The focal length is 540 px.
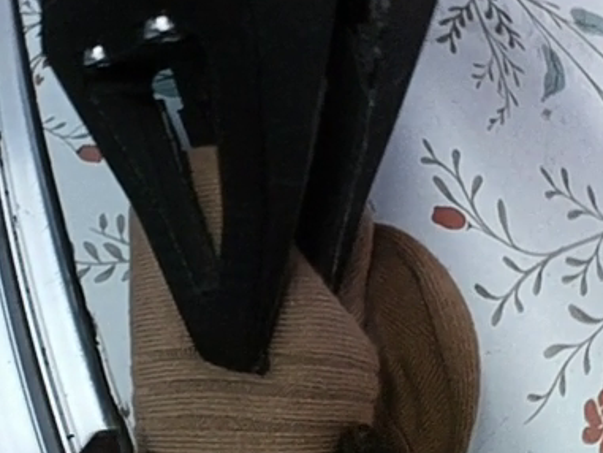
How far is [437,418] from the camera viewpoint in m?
0.111

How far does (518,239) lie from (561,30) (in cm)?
9.3

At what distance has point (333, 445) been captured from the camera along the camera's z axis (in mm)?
90

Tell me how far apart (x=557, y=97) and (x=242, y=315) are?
0.143 metres

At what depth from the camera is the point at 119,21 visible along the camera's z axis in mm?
83

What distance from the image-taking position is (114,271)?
0.134 m

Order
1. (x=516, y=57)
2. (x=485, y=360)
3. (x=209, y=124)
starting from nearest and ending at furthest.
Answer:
(x=209, y=124), (x=485, y=360), (x=516, y=57)

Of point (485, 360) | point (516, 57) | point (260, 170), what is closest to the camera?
point (260, 170)

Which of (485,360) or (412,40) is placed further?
(485,360)

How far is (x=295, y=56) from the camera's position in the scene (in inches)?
2.90

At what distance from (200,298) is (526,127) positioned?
0.409ft

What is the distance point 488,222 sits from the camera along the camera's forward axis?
15.3cm

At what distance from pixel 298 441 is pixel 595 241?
120 mm

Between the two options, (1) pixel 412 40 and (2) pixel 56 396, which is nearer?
(1) pixel 412 40

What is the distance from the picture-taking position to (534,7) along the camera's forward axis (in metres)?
0.188

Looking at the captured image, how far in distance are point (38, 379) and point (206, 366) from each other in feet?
0.182

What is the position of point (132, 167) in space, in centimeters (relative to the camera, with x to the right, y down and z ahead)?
(-3.2, -1.1, 9.8)

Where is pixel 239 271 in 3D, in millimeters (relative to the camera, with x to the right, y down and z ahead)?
(-10, 8, 90)

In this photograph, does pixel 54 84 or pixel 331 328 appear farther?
pixel 54 84

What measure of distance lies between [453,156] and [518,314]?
5.0cm

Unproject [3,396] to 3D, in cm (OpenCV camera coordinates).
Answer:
(-7.4, 4.5, 11.9)

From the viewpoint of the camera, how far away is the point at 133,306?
0.111m

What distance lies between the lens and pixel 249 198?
3.26 inches
